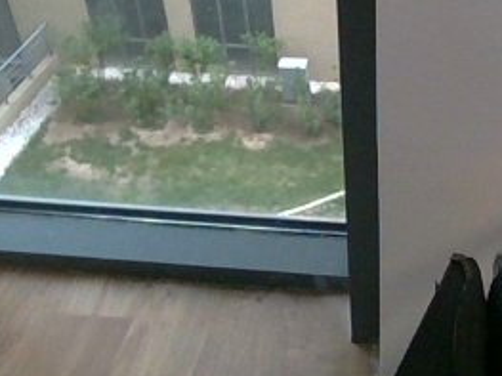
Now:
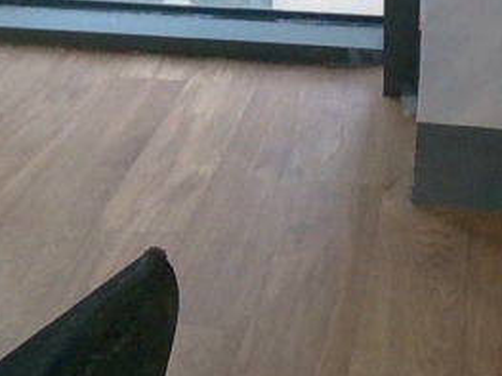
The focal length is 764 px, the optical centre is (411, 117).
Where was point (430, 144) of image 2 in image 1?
hidden
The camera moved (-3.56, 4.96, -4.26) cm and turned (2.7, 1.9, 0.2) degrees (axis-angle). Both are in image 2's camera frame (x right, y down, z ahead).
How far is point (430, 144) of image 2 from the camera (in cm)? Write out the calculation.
Same point in image 1: hidden, so can't triangulate
Depth by eye ~ 85.8 cm
